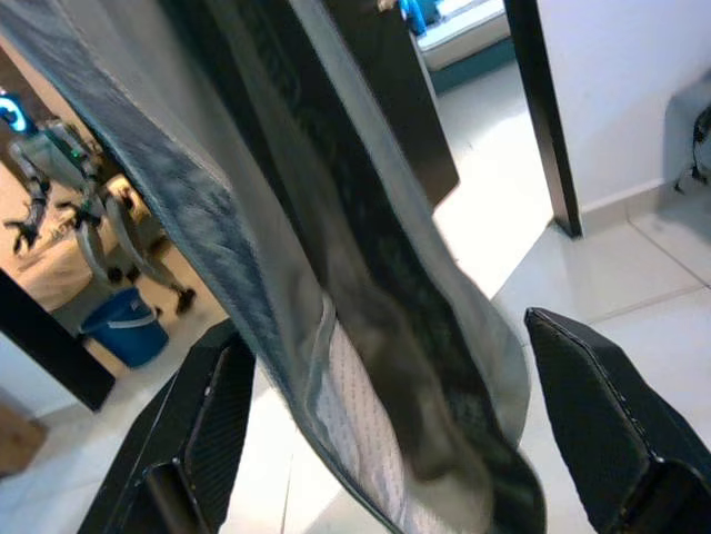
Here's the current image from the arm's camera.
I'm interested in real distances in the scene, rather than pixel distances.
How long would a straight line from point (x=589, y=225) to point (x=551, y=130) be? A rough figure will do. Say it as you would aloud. Twenty-eight centimetres.
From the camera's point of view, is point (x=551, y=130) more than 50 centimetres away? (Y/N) Y.
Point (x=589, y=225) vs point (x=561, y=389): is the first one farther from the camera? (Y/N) Y.
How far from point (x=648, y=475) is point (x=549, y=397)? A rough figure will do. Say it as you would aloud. Three centimetres.
